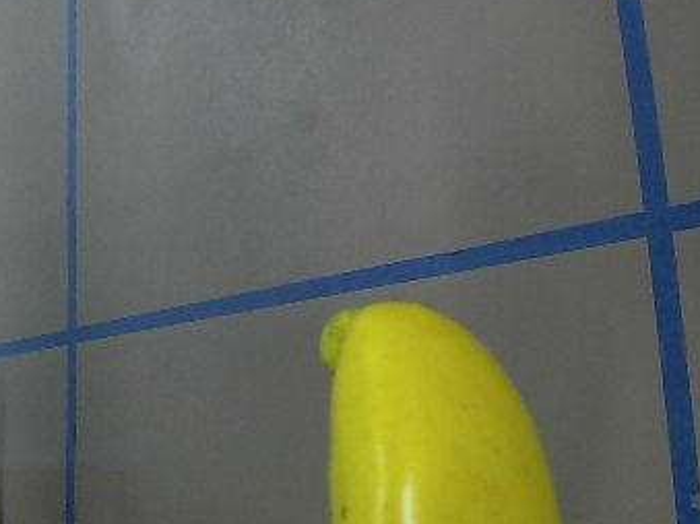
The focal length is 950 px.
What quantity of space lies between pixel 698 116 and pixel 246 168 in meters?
0.252

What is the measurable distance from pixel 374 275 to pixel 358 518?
31.1 cm

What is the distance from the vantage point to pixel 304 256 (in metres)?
0.487

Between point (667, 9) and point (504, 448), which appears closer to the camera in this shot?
point (504, 448)

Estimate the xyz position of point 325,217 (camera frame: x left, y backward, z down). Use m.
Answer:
(0.012, -0.479, -0.022)

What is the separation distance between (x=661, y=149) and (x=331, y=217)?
0.567 ft

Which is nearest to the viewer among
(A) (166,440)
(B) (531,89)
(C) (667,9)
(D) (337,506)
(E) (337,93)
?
(D) (337,506)

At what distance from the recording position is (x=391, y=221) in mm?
451

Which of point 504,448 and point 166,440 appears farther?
point 166,440

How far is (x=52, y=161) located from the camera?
2.168ft

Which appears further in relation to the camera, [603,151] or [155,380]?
[155,380]

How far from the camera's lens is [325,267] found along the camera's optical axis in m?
0.476

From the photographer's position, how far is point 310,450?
472mm

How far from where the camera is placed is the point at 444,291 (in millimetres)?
425

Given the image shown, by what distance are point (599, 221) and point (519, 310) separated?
0.050 meters

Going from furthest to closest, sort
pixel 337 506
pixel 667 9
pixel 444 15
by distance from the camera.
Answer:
1. pixel 444 15
2. pixel 667 9
3. pixel 337 506

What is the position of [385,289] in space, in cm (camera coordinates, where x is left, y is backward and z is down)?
(-1.7, -44.9, 1.3)

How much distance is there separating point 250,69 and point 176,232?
0.105 m

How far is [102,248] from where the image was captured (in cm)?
61.0

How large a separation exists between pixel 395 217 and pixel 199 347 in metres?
0.154

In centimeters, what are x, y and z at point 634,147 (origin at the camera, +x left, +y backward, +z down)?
(-11.1, -37.1, -4.5)

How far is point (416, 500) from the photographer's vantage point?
0.142 m

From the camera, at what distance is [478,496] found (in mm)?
145
